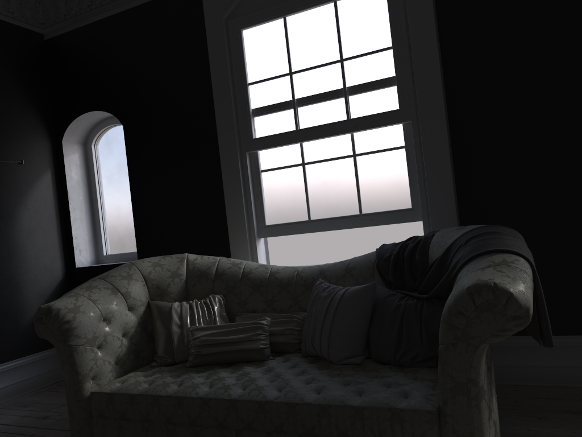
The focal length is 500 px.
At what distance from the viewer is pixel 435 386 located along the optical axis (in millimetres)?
2327

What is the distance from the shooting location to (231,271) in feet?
12.0

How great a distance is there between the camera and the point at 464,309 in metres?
1.99

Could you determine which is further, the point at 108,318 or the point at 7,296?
the point at 7,296

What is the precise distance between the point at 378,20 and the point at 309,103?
78 cm

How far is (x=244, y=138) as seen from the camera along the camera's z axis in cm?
417

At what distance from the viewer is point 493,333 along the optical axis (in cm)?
195

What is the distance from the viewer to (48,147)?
5.15 m

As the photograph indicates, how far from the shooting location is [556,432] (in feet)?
8.77

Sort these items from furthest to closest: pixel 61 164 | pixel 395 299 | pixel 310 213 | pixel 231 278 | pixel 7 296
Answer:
1. pixel 61 164
2. pixel 7 296
3. pixel 310 213
4. pixel 231 278
5. pixel 395 299

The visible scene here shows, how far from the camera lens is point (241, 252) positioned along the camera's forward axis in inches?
165

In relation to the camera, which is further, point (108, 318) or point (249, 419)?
point (108, 318)

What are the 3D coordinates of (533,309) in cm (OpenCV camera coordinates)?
(110, 37, 228)

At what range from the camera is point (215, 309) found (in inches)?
135

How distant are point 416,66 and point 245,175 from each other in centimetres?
157

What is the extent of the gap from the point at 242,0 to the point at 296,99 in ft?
3.19

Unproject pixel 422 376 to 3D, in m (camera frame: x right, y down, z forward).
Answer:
(0.64, 0.72, 2.47)

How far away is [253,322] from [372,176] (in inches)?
57.3

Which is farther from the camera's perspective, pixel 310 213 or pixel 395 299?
pixel 310 213

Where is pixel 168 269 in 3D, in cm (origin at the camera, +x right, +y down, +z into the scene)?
(-88, 29, 364)

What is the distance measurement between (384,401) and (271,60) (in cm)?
286

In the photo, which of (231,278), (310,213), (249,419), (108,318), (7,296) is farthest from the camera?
(7,296)

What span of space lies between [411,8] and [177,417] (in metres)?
3.04
